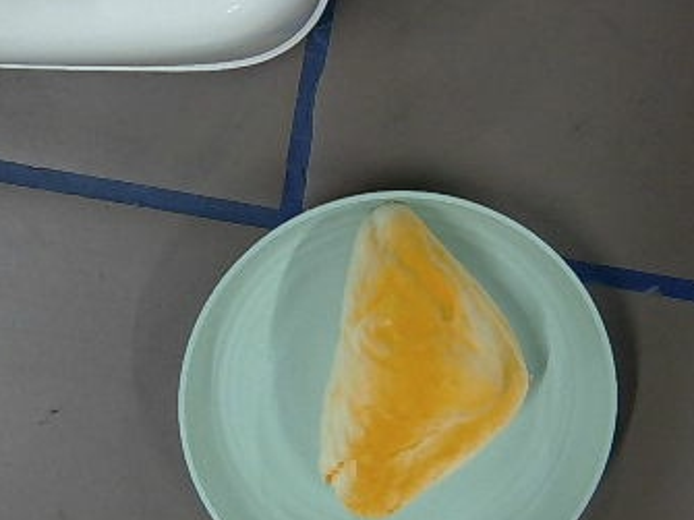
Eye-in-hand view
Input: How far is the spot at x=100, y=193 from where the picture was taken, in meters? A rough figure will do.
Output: roughly 0.44 m
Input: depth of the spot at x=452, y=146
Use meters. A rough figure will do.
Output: roughly 0.44 m
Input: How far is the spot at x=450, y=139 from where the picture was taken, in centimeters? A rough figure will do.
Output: roughly 44 cm
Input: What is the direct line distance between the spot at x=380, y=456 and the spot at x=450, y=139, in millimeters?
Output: roughly 146 mm
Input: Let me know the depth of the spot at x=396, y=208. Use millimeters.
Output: roughly 419 mm
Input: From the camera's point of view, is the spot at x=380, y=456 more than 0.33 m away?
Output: yes
